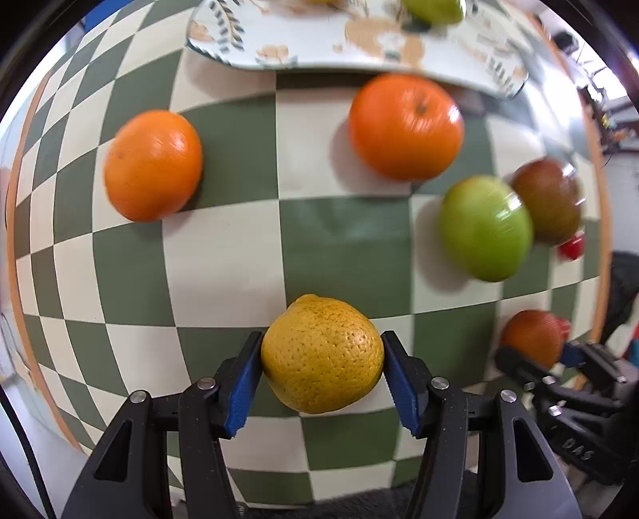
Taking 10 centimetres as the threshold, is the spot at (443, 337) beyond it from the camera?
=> Yes.
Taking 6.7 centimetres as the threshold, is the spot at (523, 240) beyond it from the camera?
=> Yes.
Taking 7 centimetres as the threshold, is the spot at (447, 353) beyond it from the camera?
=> Yes.
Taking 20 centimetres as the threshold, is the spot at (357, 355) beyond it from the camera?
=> No.
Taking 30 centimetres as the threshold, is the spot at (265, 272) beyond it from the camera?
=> No.
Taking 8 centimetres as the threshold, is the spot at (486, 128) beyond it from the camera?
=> Yes.
